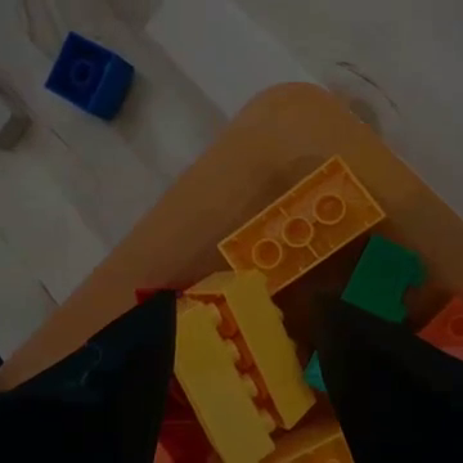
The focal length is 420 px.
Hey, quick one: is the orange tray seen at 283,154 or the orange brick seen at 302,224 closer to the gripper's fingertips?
the orange brick
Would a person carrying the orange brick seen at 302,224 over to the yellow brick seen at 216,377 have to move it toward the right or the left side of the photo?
left
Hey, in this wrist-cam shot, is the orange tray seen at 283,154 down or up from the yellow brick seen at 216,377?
up
